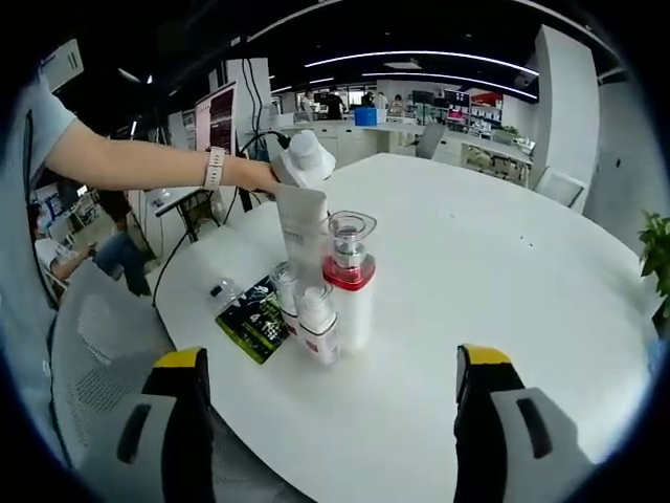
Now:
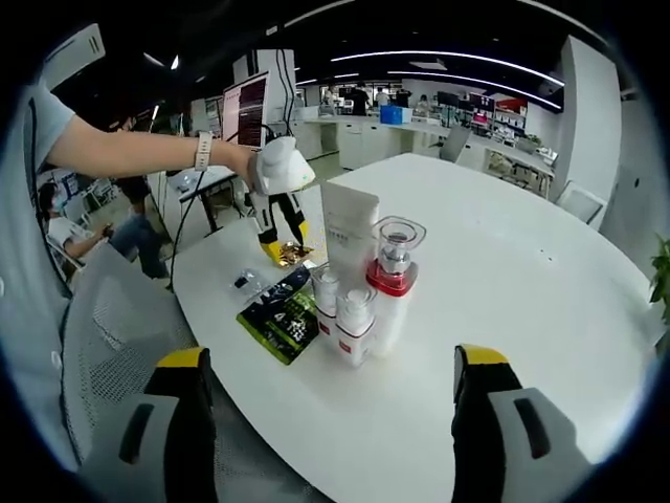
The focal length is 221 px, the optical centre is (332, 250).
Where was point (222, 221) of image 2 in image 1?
[203, 233]
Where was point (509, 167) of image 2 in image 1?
[487, 159]
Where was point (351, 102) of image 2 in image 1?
[326, 106]
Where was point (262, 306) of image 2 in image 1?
[239, 308]
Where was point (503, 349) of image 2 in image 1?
[484, 338]
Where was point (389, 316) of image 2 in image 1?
[352, 312]
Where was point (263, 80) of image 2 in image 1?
[231, 90]
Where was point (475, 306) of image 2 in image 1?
[452, 297]
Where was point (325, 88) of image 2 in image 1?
[301, 94]
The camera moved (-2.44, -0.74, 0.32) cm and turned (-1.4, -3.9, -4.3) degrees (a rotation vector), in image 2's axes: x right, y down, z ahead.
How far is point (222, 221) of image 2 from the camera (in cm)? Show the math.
In image 1: (203, 233)
Lens distortion: too large to triangulate
Depth by eye ≈ 193.3 cm
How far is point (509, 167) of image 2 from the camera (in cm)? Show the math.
In image 1: (487, 159)
Lens distortion: too large to triangulate
Depth by eye ≈ 274.5 cm
